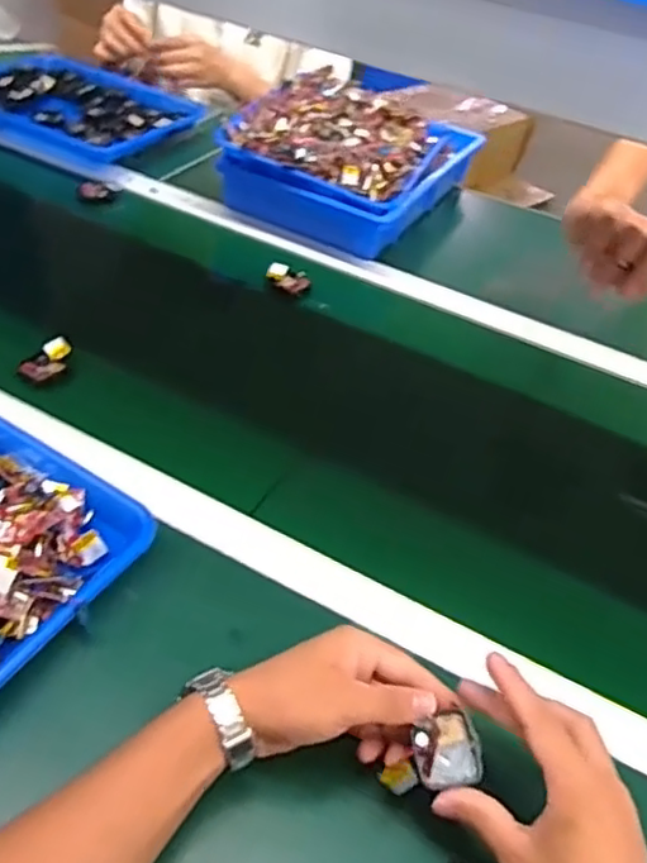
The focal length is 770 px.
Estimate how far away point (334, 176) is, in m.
1.001
